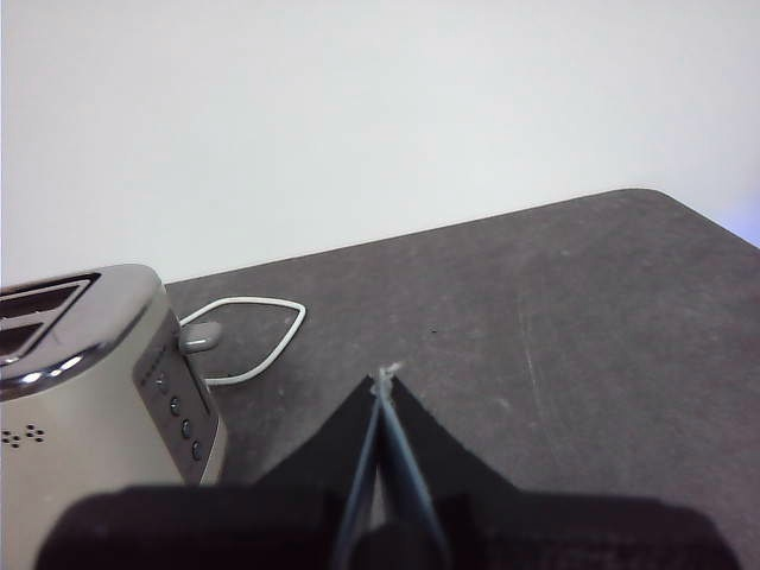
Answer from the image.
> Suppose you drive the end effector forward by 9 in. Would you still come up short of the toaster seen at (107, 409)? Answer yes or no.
No
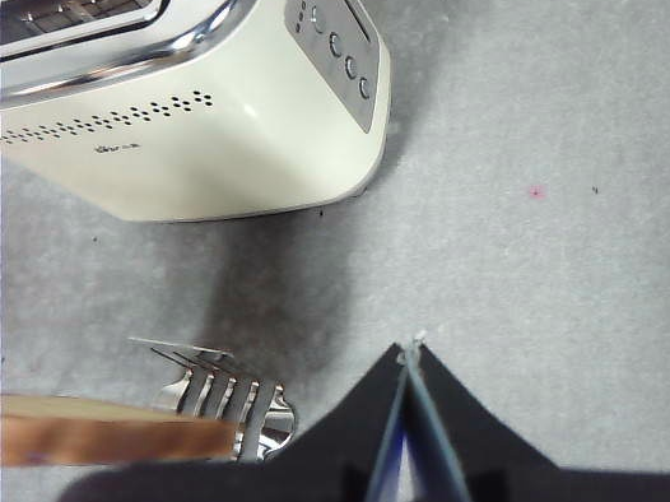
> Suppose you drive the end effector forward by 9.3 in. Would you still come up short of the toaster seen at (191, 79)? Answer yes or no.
No
